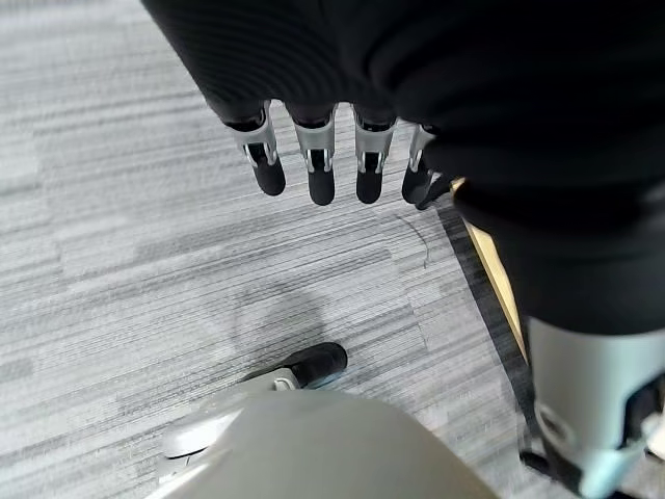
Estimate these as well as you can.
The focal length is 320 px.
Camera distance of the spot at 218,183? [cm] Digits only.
62.2
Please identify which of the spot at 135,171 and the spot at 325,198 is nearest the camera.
spot at 325,198
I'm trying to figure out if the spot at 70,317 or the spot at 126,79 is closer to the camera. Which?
spot at 70,317
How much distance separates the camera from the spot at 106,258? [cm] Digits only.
54.9
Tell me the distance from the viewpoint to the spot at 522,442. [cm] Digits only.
62.7
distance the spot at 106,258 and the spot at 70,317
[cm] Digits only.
10.6
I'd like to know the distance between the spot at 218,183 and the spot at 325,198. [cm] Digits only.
49.8
